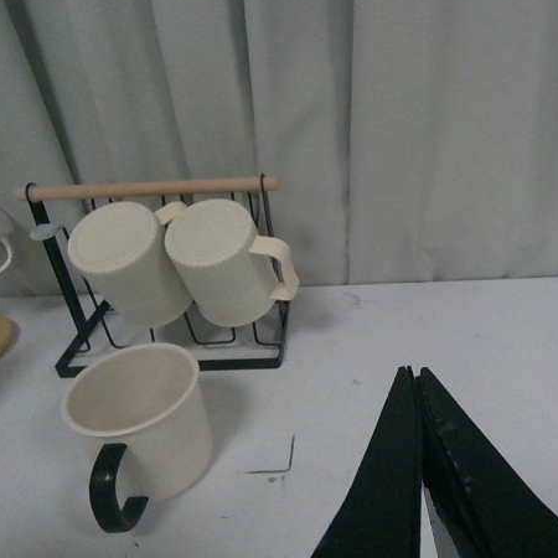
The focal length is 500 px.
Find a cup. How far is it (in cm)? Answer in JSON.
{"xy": [134, 406], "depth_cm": 40.6}
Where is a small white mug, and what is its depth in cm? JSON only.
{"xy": [114, 247], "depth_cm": 39.7}
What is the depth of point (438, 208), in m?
0.553
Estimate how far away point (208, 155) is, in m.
0.498
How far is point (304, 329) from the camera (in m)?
0.552
